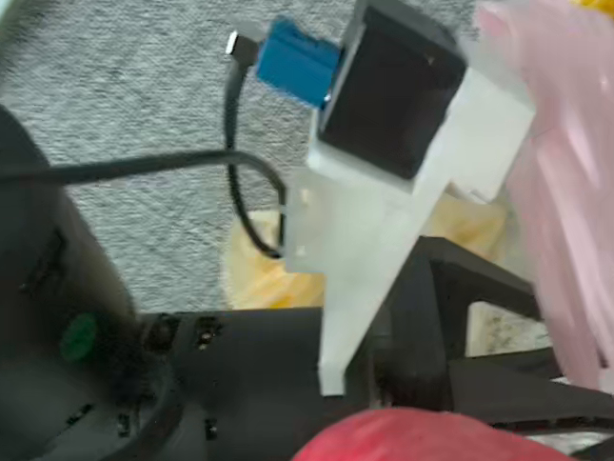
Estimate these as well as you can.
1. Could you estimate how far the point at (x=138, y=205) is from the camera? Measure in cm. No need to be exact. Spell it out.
Seventy-nine centimetres.
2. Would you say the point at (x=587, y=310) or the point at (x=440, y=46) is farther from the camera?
The point at (x=587, y=310).
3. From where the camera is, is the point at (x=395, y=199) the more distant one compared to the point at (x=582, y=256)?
No.
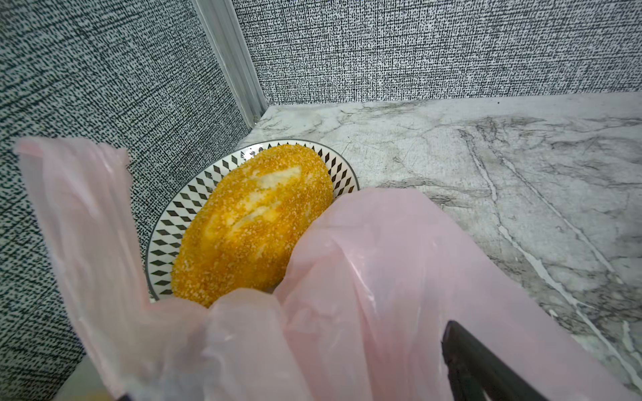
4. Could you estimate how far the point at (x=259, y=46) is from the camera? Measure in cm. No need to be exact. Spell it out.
Forty-one centimetres.
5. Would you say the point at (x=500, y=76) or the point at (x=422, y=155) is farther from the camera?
The point at (x=500, y=76).
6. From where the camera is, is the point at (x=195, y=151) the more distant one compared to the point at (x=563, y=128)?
Yes.
